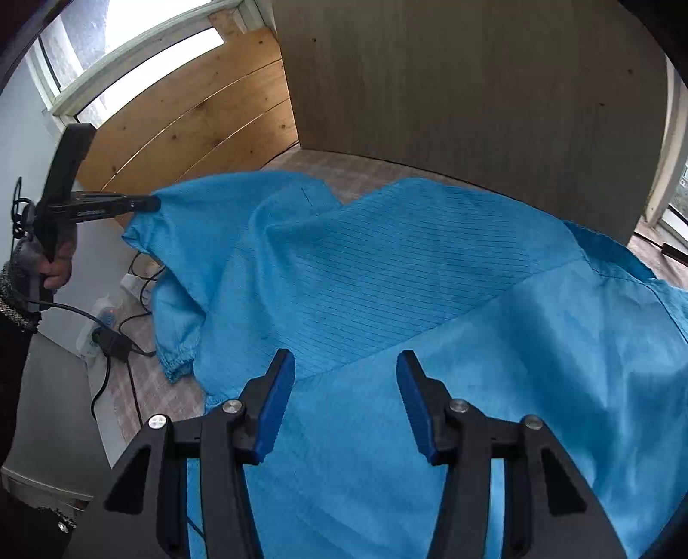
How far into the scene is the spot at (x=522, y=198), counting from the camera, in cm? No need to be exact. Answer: 24
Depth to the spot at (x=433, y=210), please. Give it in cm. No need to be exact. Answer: 22
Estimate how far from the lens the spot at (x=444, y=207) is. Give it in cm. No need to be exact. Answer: 21
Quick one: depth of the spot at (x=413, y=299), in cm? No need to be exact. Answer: 21
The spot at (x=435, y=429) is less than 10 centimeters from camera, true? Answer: Yes.
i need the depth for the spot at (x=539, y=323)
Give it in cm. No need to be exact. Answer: 15
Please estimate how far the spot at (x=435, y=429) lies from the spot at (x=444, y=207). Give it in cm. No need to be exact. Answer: 19
